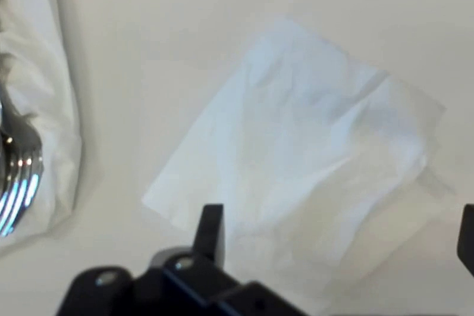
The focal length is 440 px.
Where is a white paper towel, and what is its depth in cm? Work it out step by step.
Pixel: (302, 134)
Edge pixels: (212, 99), (406, 240)
Size in the image = √((406 - 212)² + (240 - 99)²) = 240 px
True size ≈ 11.0 cm
Distance from the camera = focal length × true size / size in the image = 440 × 11.0 / 240 = 20.2 cm
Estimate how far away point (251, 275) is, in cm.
21.3
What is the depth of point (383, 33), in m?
0.186
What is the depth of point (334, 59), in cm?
19.2
